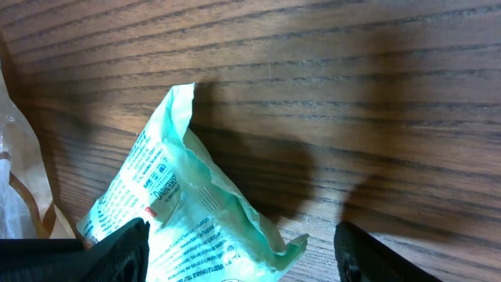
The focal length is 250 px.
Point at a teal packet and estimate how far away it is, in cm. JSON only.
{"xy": [216, 243], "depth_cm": 9.3}
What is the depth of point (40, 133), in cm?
16.0
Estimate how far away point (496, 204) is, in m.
0.079
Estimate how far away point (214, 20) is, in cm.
9.4
